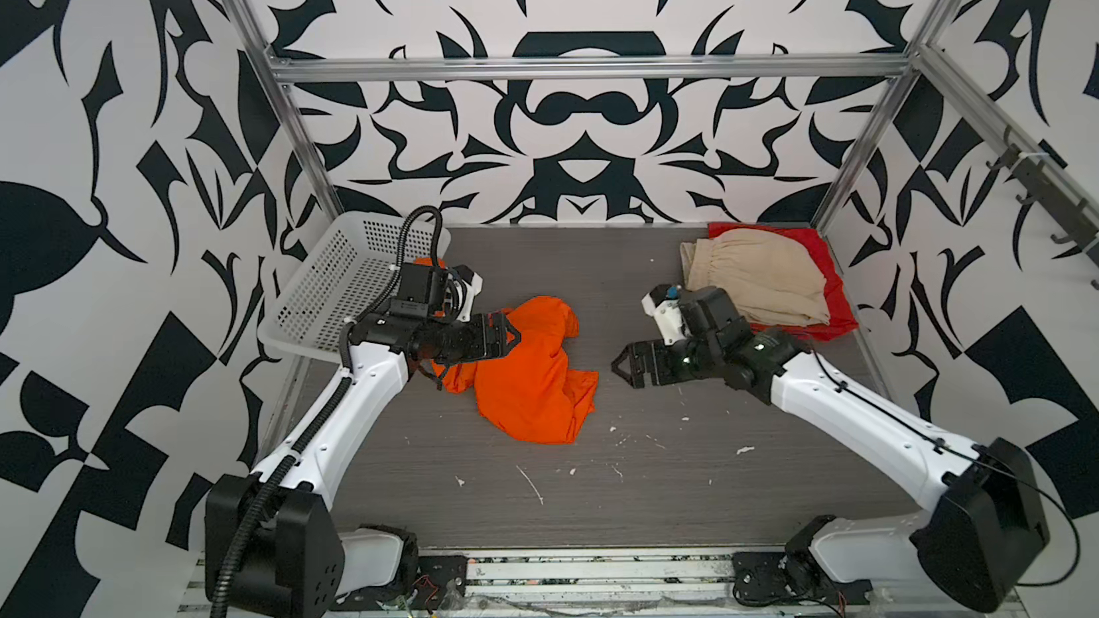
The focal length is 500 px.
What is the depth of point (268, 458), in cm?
44.1
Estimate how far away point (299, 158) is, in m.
1.092
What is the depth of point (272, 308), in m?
0.972
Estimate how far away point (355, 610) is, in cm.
72.8
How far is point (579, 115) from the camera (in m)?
1.058
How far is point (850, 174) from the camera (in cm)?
114.2
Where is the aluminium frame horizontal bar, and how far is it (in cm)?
(765, 60), 97.4 cm
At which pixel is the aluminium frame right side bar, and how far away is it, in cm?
(998, 122), 76.0 cm
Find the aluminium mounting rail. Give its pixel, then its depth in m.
(684, 575), 0.767 m
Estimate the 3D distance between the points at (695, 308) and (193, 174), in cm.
77.8
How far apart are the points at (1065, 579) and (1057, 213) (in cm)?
46.8
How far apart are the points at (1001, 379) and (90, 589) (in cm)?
126.6
